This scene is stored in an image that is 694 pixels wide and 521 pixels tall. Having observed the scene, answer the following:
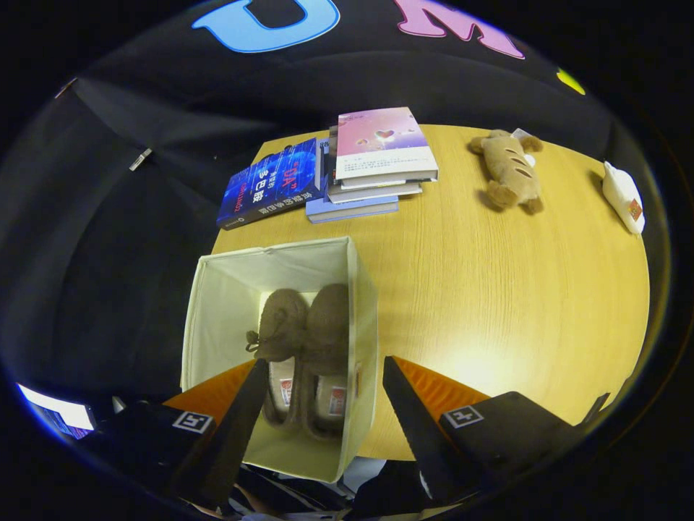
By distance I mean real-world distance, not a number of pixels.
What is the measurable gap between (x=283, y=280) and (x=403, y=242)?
0.209 m

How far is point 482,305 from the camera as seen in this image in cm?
31.6

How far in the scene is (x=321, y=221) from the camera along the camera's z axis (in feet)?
1.480

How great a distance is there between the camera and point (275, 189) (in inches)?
17.43

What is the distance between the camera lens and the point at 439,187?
0.423 metres

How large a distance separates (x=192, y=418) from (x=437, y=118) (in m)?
0.775

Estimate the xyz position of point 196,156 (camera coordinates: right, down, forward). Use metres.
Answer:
(-0.589, -0.489, 0.725)

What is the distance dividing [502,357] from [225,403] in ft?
1.179

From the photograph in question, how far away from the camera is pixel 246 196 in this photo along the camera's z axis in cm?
48.1

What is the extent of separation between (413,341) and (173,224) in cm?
92.9

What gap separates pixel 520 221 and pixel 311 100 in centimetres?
63.4

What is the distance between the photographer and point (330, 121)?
62.1cm

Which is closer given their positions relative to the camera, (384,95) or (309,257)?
(309,257)

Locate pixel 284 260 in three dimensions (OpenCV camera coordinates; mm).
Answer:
(-70, -1, 259)

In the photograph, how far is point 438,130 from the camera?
49.8cm

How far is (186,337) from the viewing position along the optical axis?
0.221m

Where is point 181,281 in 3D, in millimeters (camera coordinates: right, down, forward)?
(-648, 91, 771)

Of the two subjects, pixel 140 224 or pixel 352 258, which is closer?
pixel 352 258

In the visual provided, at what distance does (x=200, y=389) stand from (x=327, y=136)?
68.2cm

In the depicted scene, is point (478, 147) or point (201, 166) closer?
point (478, 147)

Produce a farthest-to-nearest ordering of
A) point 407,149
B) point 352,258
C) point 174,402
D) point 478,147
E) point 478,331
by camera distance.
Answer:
point 478,147 > point 407,149 > point 478,331 > point 352,258 > point 174,402

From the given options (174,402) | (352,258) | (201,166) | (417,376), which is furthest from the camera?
(201,166)

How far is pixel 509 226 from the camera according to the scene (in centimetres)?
34.9
